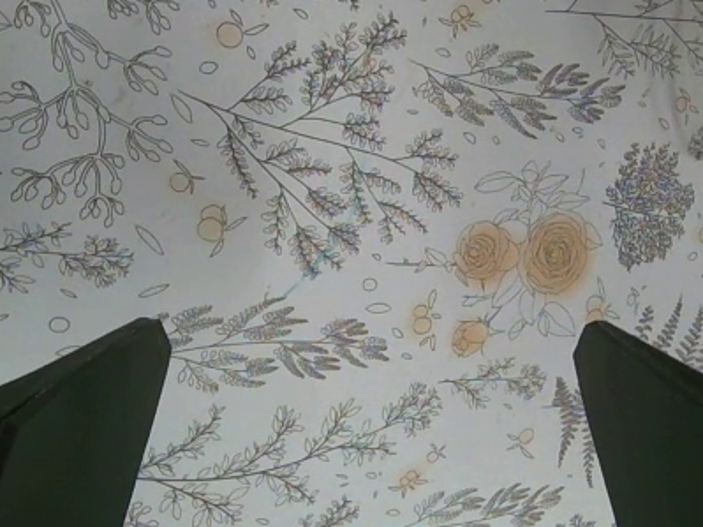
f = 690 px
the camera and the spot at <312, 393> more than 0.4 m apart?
No.

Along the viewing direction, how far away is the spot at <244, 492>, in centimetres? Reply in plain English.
The spot at <244, 492> has a depth from the camera of 28 cm.

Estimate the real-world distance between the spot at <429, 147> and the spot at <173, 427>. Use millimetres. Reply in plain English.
A string stretched from the spot at <429, 147> to the spot at <173, 427> would measure 149 mm.

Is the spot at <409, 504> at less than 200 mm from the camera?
No.

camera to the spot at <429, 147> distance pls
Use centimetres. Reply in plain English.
From where the picture was taken, the spot at <429, 147> is about 28 cm away.

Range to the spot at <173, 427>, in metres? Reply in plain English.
The spot at <173, 427> appears at a camera distance of 0.26 m.

